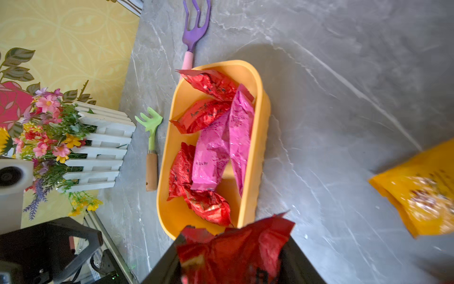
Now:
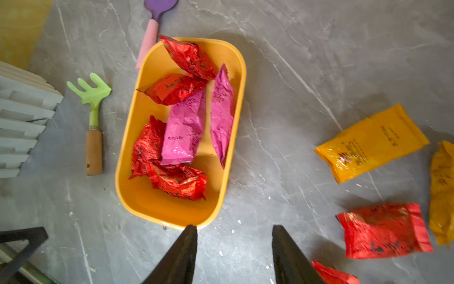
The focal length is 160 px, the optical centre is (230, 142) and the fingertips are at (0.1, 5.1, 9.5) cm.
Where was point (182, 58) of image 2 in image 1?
[200, 87]
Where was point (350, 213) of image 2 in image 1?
out of view
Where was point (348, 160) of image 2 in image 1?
[432, 202]
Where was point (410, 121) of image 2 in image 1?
out of view
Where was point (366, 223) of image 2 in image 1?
out of view
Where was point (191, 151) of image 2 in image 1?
[215, 177]
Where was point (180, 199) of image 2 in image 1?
[210, 223]
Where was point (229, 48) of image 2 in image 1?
[244, 67]
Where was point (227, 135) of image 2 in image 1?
[245, 163]
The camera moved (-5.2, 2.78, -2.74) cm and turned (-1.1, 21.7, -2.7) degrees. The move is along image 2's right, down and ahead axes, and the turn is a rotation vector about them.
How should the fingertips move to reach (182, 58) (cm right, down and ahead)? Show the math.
Match in image 1: (200, 87)
Lens distortion: small
With the camera's turn undone = (200, 87) rotated by (1.1, -21.7, 2.7) degrees = (132, 71)
Disparity in x = 132 - 182 = -50 px
Pixels from centre = 132 - 230 = -98 px
Depth = (focal length · move right - pixels from centre · move ahead) / disparity = (160 · (-5.2) - (-98) · (-2.74)) / (-50) = (-832 - 268.52) / (-50) = -1100.52 / (-50) = 22.0 cm
Right of the camera ≈ -6.7 cm
Down from the camera ≈ -10.9 cm
From the fingertips = (right, down, depth) - fingertips = (-6.7, -10.9, 22.0) - (0.1, 5.1, 9.5) = (-6.8, -16.0, 12.5) cm
Between the fingers? no
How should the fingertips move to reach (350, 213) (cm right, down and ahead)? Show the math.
Match in image 1: out of view, so can't triangulate
Estimated depth ≈ 20.9 cm
Right of the camera ≈ 15.7 cm
Down from the camera ≈ 8.7 cm
From the fingertips = (right, down, depth) - fingertips = (15.7, 8.7, 20.9) - (0.1, 5.1, 9.5) = (15.6, 3.6, 11.4) cm
Between the fingers? no
